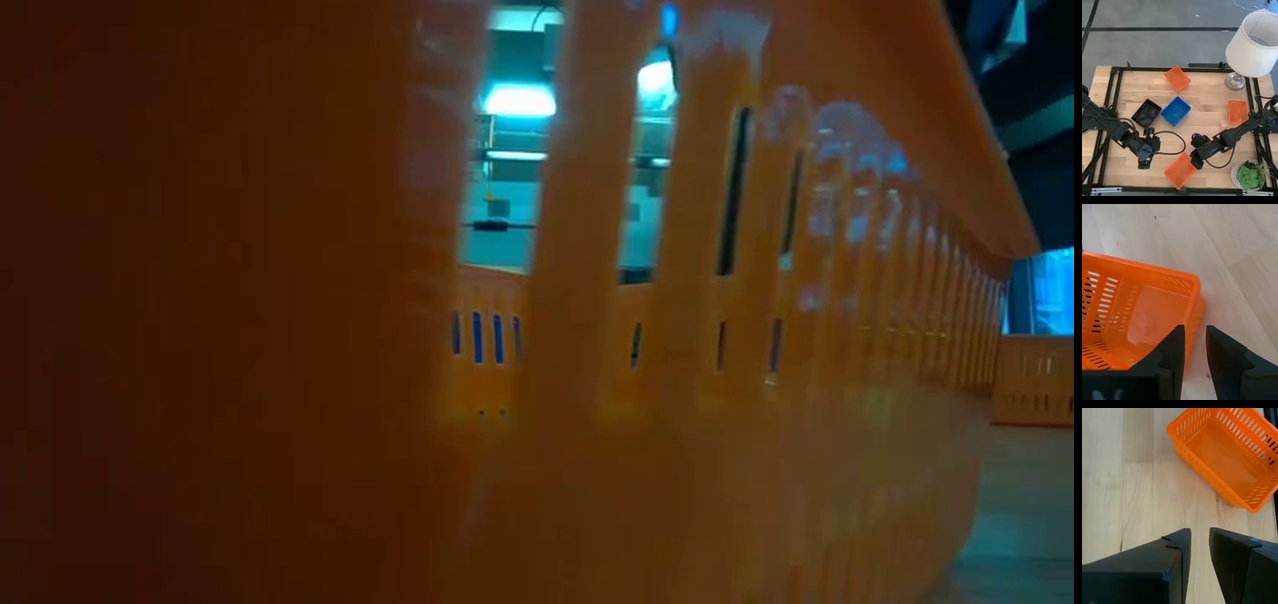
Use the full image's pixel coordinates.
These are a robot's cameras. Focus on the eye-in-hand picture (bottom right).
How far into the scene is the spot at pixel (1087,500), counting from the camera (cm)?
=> 25.7 cm.
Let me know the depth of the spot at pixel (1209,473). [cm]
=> 22.4 cm.
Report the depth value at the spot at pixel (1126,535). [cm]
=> 25.5 cm.
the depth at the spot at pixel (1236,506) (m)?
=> 0.259 m.
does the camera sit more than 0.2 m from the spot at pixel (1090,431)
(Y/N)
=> Y.
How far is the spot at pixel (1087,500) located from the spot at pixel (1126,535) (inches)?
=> 3.0 in.
